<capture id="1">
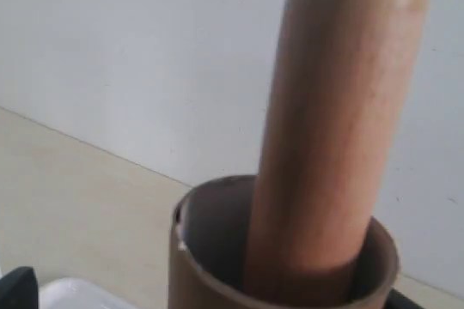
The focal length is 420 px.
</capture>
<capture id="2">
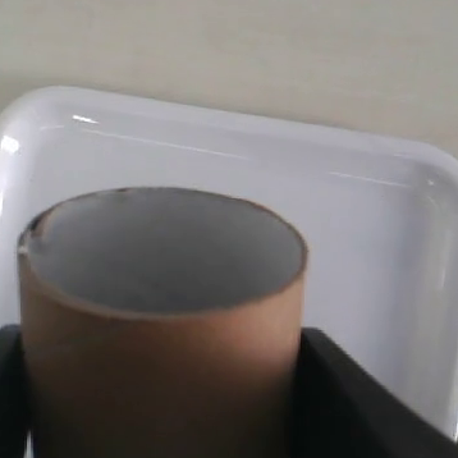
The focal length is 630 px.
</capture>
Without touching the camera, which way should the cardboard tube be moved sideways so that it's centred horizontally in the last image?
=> Right.
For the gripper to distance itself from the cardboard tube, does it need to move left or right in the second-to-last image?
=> Left.
